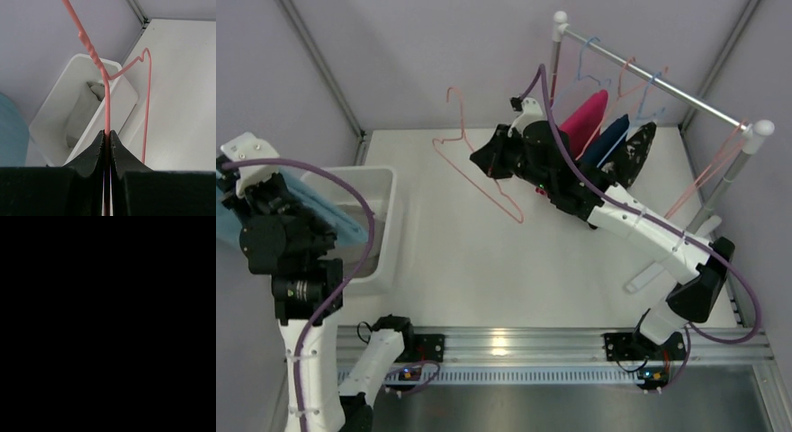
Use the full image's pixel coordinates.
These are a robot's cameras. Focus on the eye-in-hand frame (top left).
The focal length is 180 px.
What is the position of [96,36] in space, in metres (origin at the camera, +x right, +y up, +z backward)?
(-0.044, 0.279, -0.690)

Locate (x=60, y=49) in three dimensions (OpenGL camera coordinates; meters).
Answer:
(-0.167, 0.206, -0.623)

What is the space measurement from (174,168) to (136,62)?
0.412 metres

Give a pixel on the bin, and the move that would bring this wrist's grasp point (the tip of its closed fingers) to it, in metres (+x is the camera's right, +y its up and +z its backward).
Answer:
(53, 118), offset (-0.208, -0.017, -0.528)

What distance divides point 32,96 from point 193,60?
54.9cm

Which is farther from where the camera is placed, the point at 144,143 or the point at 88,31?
the point at 88,31

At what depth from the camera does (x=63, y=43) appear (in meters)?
0.621

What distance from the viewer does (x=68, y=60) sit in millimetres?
657

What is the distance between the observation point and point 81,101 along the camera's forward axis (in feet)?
2.243

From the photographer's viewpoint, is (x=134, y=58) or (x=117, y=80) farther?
(x=134, y=58)

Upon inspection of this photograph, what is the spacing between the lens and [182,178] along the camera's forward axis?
0.032m

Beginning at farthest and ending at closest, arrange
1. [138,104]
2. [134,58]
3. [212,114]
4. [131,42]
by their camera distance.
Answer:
1. [131,42]
2. [134,58]
3. [138,104]
4. [212,114]

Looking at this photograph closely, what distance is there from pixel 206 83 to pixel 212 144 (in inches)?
6.92

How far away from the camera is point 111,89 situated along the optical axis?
463 millimetres

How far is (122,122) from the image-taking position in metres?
0.575

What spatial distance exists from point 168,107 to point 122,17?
0.441 metres

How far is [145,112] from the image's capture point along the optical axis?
565 millimetres

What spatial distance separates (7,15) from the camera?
0.494 m

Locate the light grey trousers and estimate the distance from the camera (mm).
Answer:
[83, 110], 642 mm
